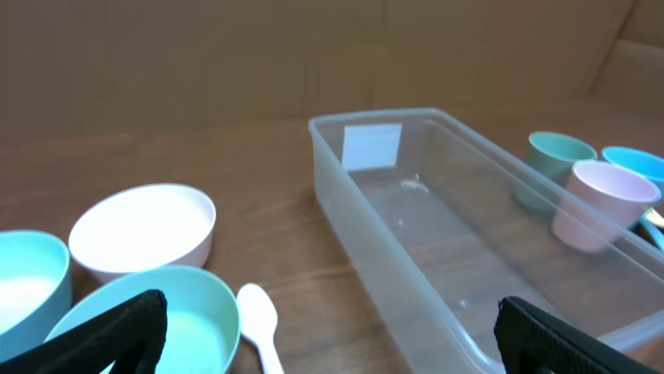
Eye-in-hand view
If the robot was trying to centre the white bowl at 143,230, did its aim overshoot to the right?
yes

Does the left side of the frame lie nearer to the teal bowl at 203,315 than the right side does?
yes

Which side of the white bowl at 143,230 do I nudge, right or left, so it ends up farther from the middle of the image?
right

